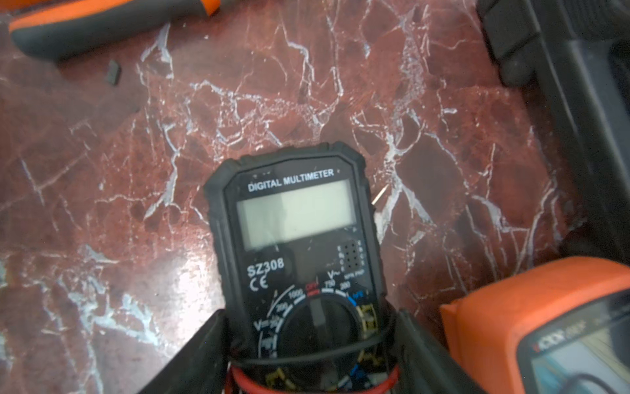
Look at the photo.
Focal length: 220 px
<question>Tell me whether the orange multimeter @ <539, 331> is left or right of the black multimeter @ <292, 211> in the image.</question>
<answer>Right</answer>
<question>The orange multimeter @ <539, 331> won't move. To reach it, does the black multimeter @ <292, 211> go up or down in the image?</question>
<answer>Down</answer>
